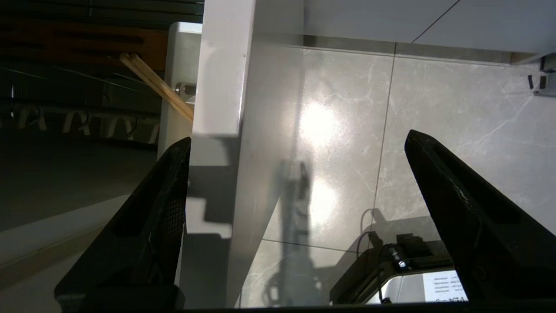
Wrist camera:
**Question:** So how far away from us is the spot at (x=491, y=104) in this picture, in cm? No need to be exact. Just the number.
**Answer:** 78

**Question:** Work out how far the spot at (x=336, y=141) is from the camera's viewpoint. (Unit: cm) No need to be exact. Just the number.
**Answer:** 82

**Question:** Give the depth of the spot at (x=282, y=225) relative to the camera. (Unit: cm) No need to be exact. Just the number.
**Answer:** 86

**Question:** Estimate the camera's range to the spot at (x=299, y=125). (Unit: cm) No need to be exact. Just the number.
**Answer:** 83

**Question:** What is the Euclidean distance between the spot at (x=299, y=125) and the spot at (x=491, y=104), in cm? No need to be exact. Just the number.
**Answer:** 54

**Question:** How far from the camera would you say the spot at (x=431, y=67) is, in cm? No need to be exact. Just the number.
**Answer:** 78

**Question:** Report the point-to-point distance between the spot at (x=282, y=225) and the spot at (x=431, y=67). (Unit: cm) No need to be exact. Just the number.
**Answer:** 62

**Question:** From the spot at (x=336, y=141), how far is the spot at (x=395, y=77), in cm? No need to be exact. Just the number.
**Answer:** 24

